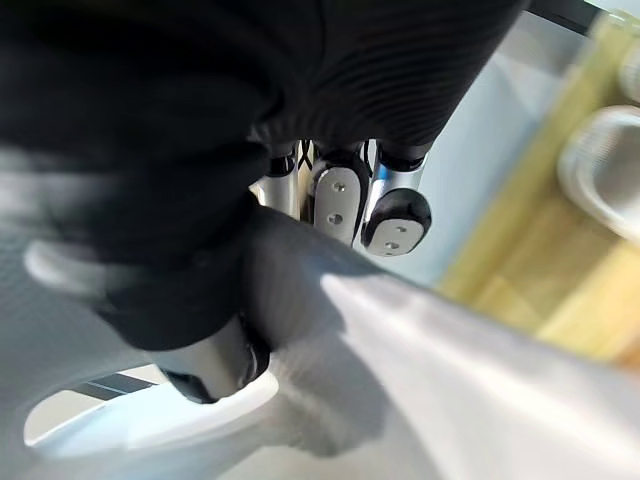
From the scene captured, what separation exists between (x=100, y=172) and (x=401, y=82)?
0.189 feet

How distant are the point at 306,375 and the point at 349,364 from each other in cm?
1.5

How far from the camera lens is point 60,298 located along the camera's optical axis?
52mm

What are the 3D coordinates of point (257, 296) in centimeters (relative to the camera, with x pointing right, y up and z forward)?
(-1.4, -1.1, 7.8)

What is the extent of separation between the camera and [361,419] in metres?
0.074

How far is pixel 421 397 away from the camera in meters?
0.062

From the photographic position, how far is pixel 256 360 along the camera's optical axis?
81 millimetres

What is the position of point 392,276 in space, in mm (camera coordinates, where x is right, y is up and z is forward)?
(19, -5, 69)

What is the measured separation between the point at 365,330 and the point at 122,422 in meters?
0.079

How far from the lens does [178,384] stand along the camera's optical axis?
0.070 meters

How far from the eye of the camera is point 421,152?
0.099 m

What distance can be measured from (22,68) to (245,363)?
6.8 cm

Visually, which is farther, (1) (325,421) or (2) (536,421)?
(1) (325,421)

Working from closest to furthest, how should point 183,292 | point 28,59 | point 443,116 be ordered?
point 28,59 → point 183,292 → point 443,116

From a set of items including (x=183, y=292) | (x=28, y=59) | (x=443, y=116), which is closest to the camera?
(x=28, y=59)

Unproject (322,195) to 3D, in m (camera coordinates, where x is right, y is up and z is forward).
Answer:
(0.004, 0.023, 0.119)

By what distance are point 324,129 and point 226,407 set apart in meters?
0.078

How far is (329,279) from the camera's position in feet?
0.220

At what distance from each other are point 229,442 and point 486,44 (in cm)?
10.7

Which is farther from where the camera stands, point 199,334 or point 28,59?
point 199,334

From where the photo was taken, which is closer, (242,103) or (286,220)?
(242,103)

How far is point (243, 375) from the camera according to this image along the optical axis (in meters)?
0.077

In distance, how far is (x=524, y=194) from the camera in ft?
1.406
